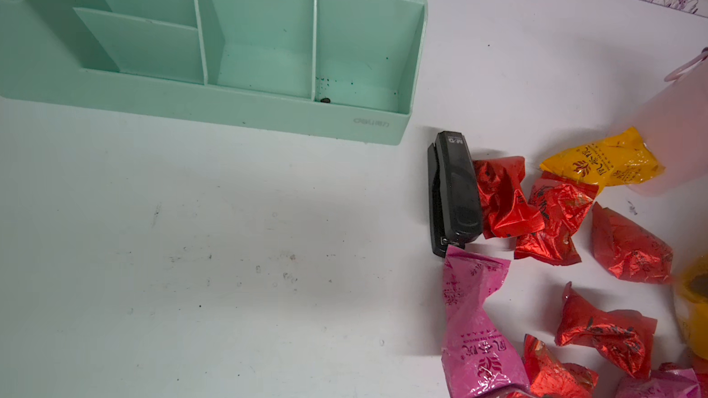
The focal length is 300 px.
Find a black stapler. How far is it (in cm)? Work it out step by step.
Position in the image: (455, 204)
Edge pixels: (450, 132), (457, 245)
Size in pixels = √((457 - 450)² + (245 - 132)²) = 113 px
Real size ≈ 10.0 cm
Depth = focal length · real size / size in pixels = 300 · 10.0 / 113 = 26.5 cm
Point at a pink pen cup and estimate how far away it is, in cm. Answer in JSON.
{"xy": [702, 127], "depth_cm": 26.8}
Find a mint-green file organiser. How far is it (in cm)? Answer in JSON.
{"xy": [214, 48], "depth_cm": 23.9}
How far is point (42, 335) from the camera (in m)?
0.205
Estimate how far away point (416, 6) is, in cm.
23.2
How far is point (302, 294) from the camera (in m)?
0.244
